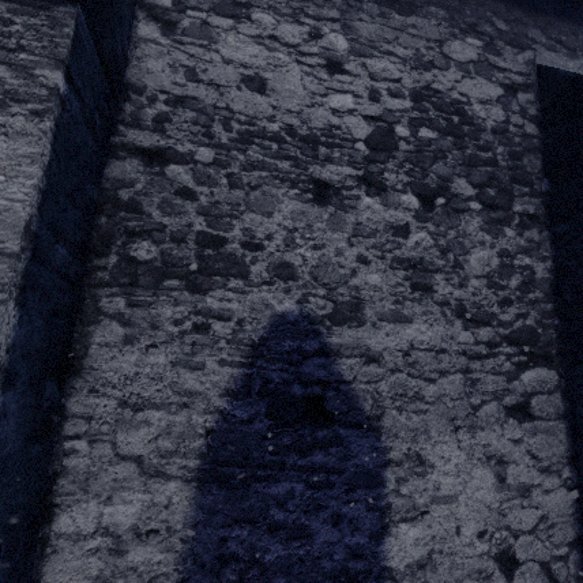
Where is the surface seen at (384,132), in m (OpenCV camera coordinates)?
(0.79, -1.34, 3.52)

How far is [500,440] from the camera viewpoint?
3.26m

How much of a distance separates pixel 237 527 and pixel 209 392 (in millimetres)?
839

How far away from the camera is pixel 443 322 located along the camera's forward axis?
10.9 feet

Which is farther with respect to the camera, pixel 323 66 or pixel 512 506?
pixel 323 66

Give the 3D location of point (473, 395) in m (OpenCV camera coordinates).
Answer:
(1.40, 0.79, 3.28)

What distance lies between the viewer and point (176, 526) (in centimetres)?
279

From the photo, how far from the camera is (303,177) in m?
3.32

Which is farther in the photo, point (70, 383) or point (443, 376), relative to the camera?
point (443, 376)

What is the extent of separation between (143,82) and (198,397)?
2274 millimetres

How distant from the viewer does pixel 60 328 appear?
2.59 m

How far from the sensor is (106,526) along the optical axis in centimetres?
272

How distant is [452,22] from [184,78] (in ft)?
8.45

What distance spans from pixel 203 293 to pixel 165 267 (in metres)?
0.31

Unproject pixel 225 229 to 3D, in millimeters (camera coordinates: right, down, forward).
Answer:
(-458, -452, 3137)

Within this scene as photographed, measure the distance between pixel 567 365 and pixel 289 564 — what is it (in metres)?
2.62

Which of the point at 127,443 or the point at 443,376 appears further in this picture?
the point at 443,376

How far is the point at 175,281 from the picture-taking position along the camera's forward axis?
3017mm

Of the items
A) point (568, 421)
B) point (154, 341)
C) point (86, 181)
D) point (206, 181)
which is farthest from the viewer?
point (568, 421)

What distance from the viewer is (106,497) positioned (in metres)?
2.75

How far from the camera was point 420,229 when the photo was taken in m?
3.43

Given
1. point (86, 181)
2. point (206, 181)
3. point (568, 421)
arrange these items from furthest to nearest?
point (568, 421), point (206, 181), point (86, 181)

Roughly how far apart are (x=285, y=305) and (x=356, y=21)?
102 inches
